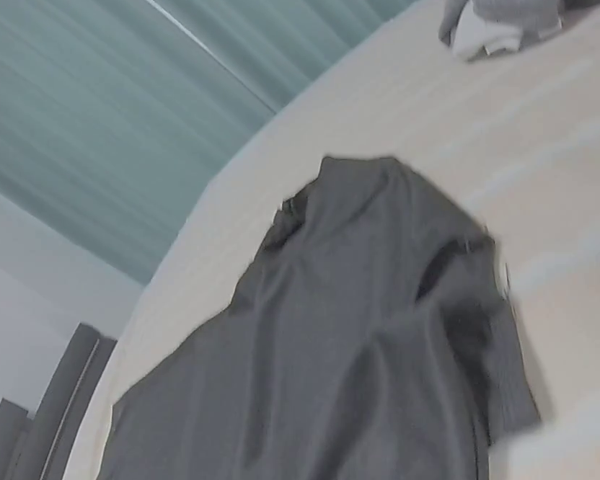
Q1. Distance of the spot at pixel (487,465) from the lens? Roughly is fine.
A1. About 104 millimeters.

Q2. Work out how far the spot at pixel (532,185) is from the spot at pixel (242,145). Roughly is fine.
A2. About 1729 millimeters.

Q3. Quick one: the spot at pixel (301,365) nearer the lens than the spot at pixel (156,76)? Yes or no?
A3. Yes.

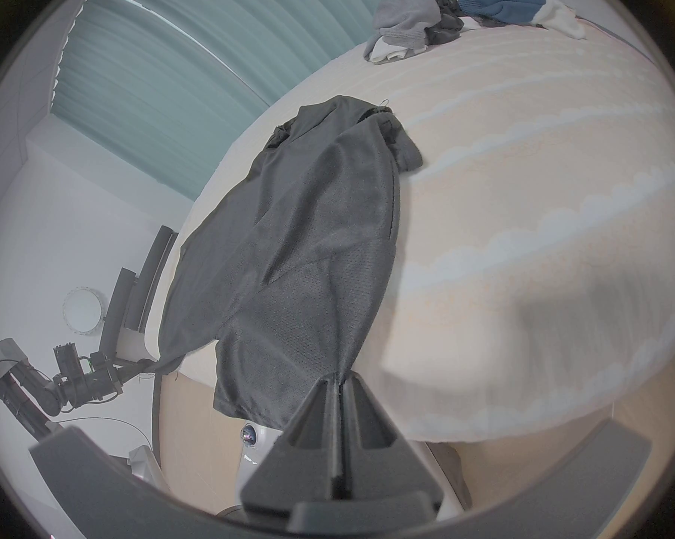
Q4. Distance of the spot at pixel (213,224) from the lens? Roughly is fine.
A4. About 366 millimeters.

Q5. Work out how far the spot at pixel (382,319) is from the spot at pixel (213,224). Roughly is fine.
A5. About 412 millimeters.

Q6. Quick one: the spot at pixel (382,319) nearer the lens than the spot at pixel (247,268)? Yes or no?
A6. Yes.

